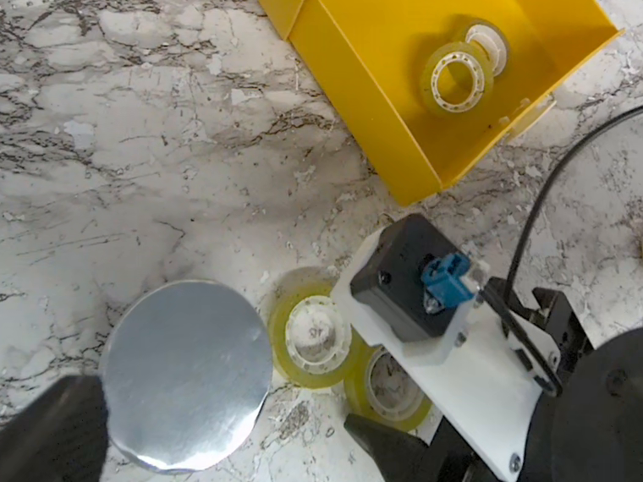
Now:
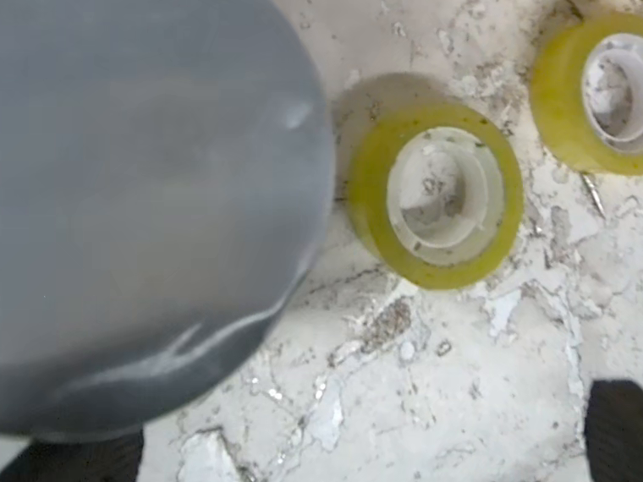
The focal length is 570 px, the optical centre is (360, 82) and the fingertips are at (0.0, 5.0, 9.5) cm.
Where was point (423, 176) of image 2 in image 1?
[308, 326]
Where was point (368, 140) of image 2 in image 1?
[274, 310]
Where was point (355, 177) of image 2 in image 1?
[269, 331]
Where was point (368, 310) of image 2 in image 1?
[282, 412]
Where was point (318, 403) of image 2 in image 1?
[256, 473]
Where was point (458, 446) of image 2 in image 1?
out of view
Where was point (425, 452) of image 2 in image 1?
out of view
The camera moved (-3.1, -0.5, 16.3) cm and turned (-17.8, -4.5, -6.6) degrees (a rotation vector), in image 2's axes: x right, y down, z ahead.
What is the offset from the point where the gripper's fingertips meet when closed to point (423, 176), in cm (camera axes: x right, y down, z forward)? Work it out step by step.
Same point in image 1: (308, 326)
Lens distortion: small
Corrected for the turn = (308, 326) rotated by (17.8, 4.5, 6.6) degrees = (340, 131)
Shift in x = 340 - 423 = -83 px
Pixels from centre = 340 - 360 = -20 px
Depth = (focal length × move right - pixels from centre × move ahead) / shift = (570 × (-3.1) - (-20) × 16.3) / (-83) = (-1767 - (-326)) / (-83) = -1441 / (-83) = 17.4 cm
Right of the camera ≈ 1.9 cm
Down from the camera ≈ 2.6 cm
Offset = (right, down, depth) - fingertips = (1.9, 2.6, 17.4) - (0.0, 5.0, 9.5) = (1.9, -2.4, 7.9) cm
Between the fingers? no
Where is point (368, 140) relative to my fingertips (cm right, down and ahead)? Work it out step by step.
Same point in image 1: (274, 310)
Lens distortion: small
Corrected for the turn = (274, 310) rotated by (17.8, 4.5, 6.6) degrees = (310, 113)
Shift in x = 310 - 368 = -58 px
Pixels from centre = 310 - 360 = -50 px
Depth = (focal length × move right - pixels from centre × move ahead) / shift = (570 × (-3.1) - (-50) × 16.3) / (-58) = (-1767 - (-815)) / (-58) = -952 / (-58) = 16.4 cm
Right of the camera = (x - centre x) × depth / focal length = (368 - 360) × 16.4 / 570 = 0.2 cm
Down from the camera = (y - centre y) × depth / focal length = (140 - 82) × 16.4 / 570 = 1.7 cm
Offset = (right, down, depth) - fingertips = (0.2, 1.7, 16.4) - (0.0, 5.0, 9.5) = (0.2, -3.3, 6.9) cm
Between the fingers? no
